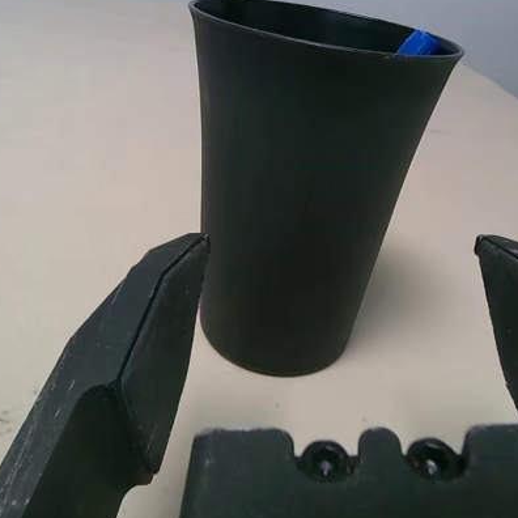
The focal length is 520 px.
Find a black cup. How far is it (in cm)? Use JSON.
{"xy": [315, 114], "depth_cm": 13.1}
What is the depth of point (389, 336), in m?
0.210
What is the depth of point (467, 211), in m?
0.338
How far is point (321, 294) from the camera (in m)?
0.165
